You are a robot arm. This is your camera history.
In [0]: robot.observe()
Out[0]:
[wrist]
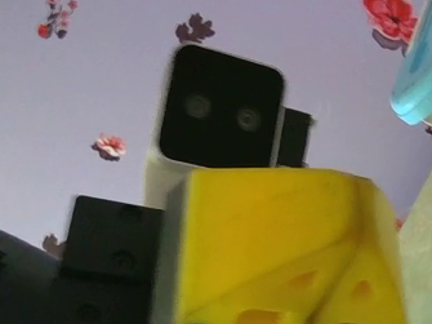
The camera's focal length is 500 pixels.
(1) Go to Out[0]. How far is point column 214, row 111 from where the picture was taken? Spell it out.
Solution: Seven inches.
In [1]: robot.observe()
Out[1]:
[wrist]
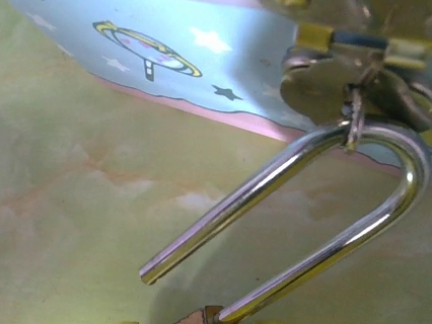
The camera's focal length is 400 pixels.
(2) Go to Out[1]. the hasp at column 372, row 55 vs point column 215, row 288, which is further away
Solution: Point column 215, row 288.
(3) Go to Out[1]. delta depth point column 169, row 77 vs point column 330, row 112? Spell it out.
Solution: One inch.
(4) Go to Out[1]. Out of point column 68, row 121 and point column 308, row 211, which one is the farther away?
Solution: Point column 68, row 121.
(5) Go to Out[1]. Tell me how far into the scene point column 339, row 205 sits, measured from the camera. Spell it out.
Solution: Four inches.
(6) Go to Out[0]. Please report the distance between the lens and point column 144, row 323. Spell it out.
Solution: Six inches.
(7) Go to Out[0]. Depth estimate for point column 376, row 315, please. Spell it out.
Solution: Four inches.
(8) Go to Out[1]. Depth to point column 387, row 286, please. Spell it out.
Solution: Four inches.
